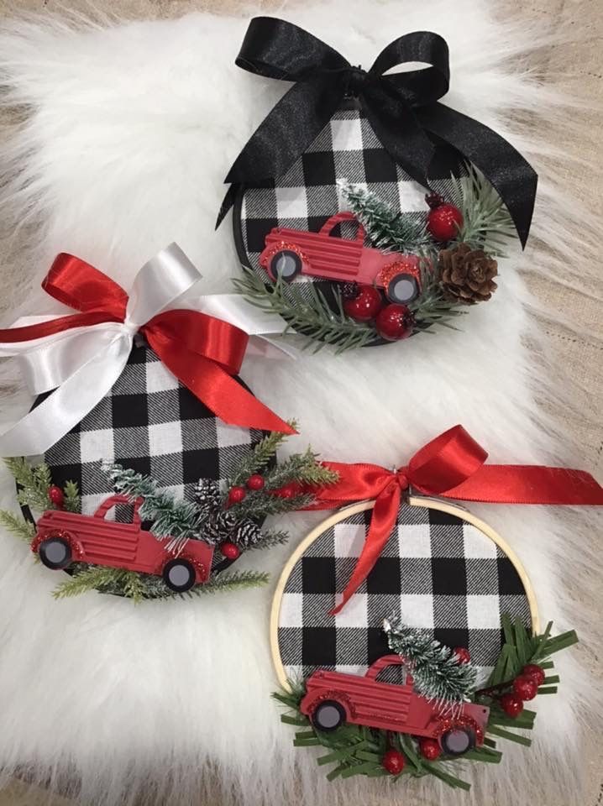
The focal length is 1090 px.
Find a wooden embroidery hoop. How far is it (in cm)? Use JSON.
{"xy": [370, 505], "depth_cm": 44.0}
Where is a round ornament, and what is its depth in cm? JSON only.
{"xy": [401, 585], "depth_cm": 43.7}
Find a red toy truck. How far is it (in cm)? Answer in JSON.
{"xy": [390, 707], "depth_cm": 43.1}
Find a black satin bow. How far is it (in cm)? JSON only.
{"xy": [381, 107], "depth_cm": 44.2}
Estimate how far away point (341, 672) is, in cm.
43.5
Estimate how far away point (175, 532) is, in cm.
42.7
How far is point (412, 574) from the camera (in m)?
0.437
